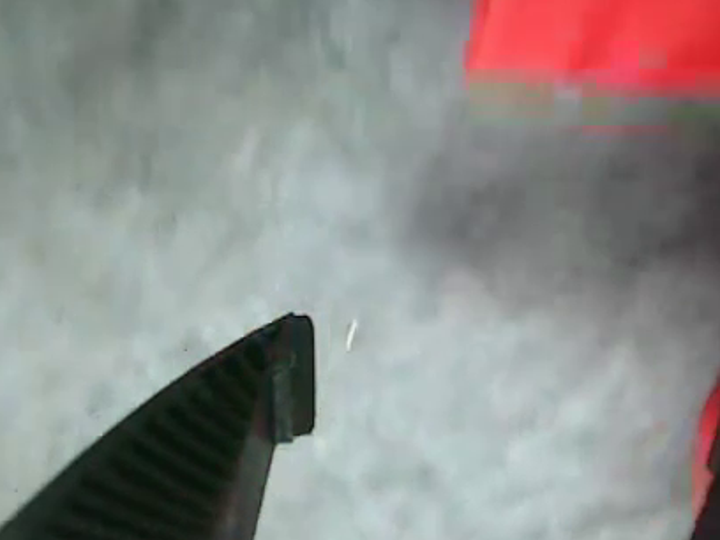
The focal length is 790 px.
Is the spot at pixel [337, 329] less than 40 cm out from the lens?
yes

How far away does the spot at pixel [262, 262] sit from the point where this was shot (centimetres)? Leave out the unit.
15.3

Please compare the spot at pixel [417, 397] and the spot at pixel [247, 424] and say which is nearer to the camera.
spot at pixel [247, 424]

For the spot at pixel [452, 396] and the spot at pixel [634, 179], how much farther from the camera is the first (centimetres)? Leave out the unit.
3.3

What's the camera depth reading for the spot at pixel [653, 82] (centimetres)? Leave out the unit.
12.6

